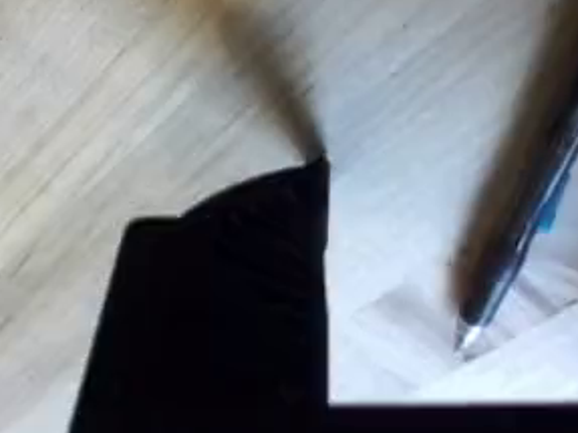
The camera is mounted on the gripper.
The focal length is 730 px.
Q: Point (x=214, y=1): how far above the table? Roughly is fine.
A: 0 millimeters
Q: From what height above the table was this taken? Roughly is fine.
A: 174 millimeters
